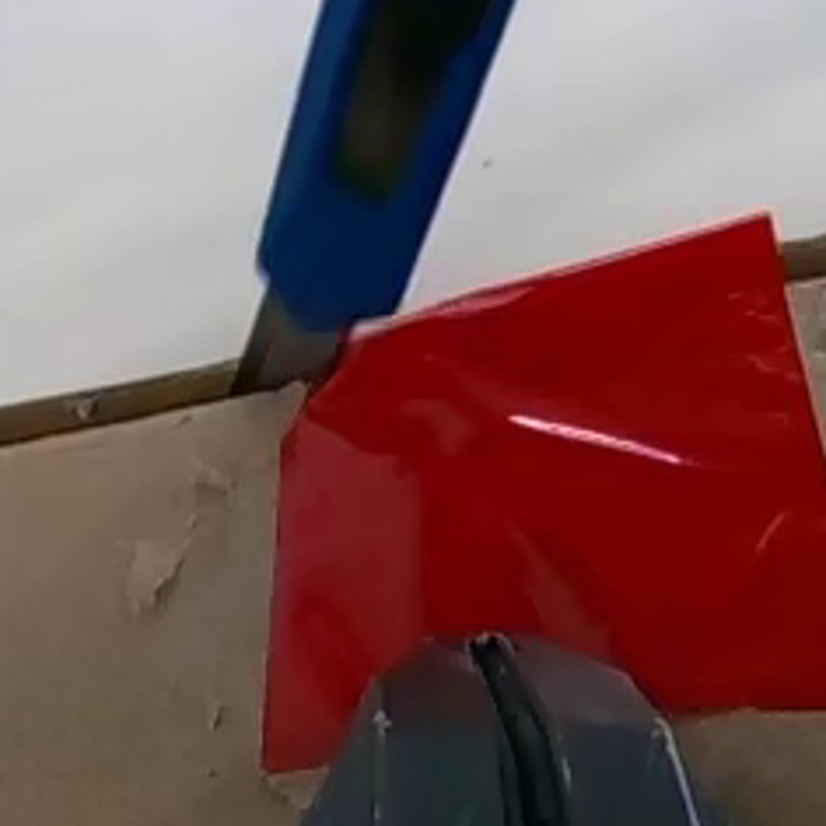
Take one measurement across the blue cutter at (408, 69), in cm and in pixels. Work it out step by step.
Real span ≈ 1.4 cm
Endpoints: (313, 35), (478, 94)
Span in the image = √((478 - 313)² + (94 - 35)²) = 175 px
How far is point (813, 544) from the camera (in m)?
0.104
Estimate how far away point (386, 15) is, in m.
0.106
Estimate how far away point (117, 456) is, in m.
0.137
